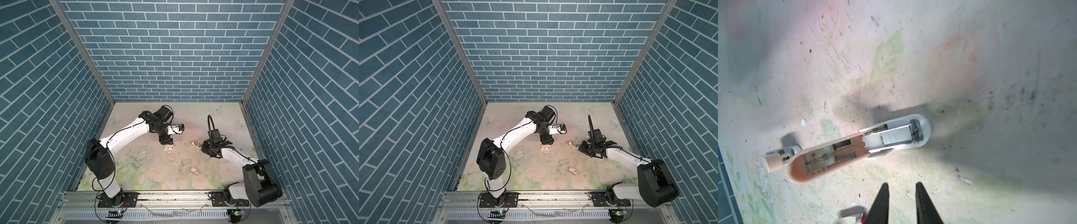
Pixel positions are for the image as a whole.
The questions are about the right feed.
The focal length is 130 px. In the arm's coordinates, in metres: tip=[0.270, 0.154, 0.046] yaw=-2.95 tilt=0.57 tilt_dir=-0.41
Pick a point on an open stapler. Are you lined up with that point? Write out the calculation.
Open stapler: pixel (838, 153)
Spot straight below the gripper: (915, 167)
Offset right in the picture ≈ -0.051 m
Offset up in the picture ≈ 0.020 m
Picture right, in the arm's axes = (cos(yaw), sin(yaw)) = (cos(-2.95), sin(-2.95)) = (-0.982, -0.190)
Picture up, in the arm's axes = (-sin(yaw), cos(yaw)) = (0.190, -0.982)
Move = offset right × picture right + offset up × picture up = -0.051 × (-0.982, -0.190) + 0.020 × (0.190, -0.982) = (0.054, -0.010) m
New position = tip + move = (0.270, 0.154) + (0.054, -0.010) = (0.324, 0.144) m
Distance to move = √(0.054² + (-0.010)²) = 0.055 m
Lined up (within 0.02 m)? 0.055 ≥ 0.02, so no
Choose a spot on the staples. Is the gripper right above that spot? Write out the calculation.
Staples: pixel (895, 138)
Spot straight below the gripper: (915, 167)
Offset right in the picture ≈ -0.013 m
Offset up in the picture ≈ 0.030 m
Picture right, in the arm's axes = (cos(yaw), sin(yaw)) = (cos(-2.95), sin(-2.95)) = (-0.982, -0.190)
Picture up, in the arm's axes = (-sin(yaw), cos(yaw)) = (0.190, -0.982)
Move = offset right × picture right + offset up × picture up = -0.013 × (-0.982, -0.190) + 0.030 × (0.190, -0.982) = (0.018, -0.027) m
New position = tip + move = (0.270, 0.154) + (0.018, -0.027) = (0.288, 0.127) m
Distance to move = √(0.018² + (-0.027)²) = 0.032 m
Lined up (within 0.02 m)? 0.032 ≥ 0.02, so no
